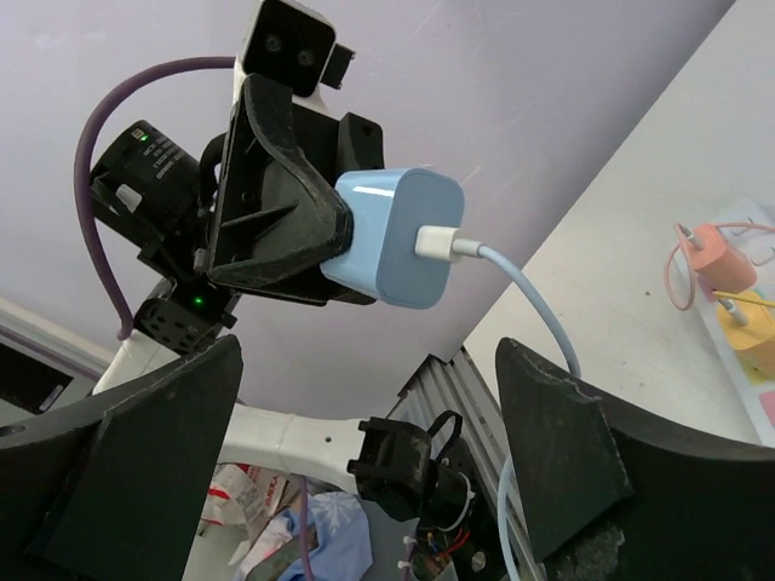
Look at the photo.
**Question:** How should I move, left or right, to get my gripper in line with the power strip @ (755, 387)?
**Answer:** That's right.

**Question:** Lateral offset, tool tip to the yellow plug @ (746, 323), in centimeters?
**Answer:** 23.3 centimeters to the right, more or less.

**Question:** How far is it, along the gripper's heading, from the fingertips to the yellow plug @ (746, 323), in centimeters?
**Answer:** 9.5 centimeters or so.

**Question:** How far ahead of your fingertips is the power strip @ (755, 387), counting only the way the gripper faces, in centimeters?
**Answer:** Approximately 7.1 centimeters.

